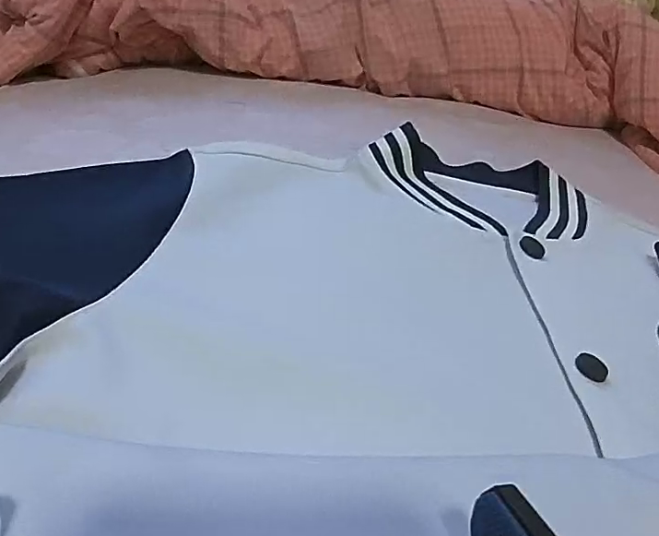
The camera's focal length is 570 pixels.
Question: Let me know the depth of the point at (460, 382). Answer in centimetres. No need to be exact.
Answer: 22 cm

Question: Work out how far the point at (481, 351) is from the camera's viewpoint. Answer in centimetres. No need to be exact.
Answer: 24 cm

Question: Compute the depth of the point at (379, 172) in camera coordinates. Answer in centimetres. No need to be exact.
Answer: 40 cm

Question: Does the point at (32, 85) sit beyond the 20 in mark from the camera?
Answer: yep

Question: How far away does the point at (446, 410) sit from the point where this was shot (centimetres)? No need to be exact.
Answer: 21 cm

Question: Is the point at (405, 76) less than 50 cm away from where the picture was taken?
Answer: nope

